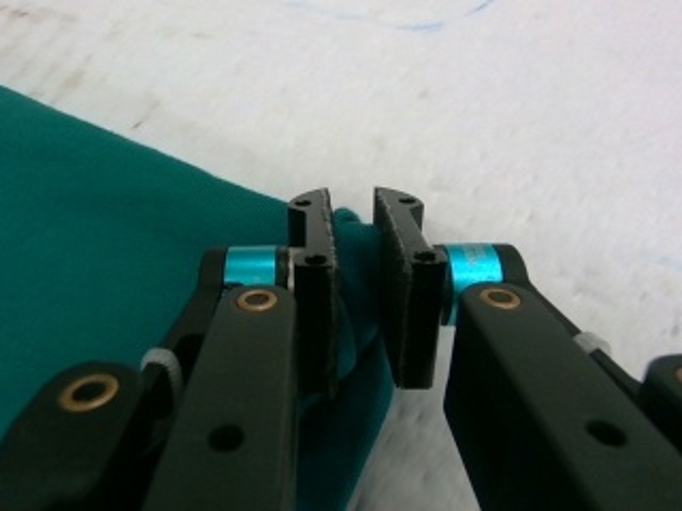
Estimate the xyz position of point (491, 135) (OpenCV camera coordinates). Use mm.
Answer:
(42, -33, 131)

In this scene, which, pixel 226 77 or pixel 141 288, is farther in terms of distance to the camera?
pixel 226 77

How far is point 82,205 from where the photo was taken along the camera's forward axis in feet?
0.365

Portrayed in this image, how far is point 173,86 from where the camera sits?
0.146 m

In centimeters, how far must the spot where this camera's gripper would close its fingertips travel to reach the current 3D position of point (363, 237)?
1.5

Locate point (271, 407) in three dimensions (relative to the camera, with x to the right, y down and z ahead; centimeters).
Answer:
(-0.8, 1.7, 5.3)

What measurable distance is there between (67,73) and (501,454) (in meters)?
0.170

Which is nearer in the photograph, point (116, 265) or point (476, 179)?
point (116, 265)

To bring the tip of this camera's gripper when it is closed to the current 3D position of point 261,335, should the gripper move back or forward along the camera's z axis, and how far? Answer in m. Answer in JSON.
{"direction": "back", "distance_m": 0.048}

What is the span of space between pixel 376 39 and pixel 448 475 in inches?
5.01

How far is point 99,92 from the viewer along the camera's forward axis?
14.7cm

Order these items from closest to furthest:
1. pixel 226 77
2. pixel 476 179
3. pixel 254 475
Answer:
pixel 254 475, pixel 476 179, pixel 226 77

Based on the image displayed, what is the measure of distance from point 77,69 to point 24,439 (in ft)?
0.470

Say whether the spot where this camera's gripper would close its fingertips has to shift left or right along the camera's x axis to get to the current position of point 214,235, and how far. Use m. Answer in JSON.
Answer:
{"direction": "left", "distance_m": 0.032}

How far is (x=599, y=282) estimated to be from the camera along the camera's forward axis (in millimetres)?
111

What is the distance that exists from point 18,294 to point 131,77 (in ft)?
0.272

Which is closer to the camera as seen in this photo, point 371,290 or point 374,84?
point 371,290

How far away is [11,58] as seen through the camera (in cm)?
15.6

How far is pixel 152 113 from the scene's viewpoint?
141 mm

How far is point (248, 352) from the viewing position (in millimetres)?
61

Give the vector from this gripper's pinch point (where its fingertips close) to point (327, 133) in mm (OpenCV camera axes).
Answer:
(-7, -42, 22)

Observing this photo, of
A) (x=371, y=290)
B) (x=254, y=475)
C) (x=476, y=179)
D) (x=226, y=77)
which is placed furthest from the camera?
(x=226, y=77)

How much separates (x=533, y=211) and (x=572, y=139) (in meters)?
0.026

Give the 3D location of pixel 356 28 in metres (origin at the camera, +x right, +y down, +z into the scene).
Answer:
(0.005, -0.075, 0.152)

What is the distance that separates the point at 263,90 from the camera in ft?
0.469

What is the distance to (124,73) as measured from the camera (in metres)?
0.150

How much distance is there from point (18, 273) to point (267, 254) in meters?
0.063
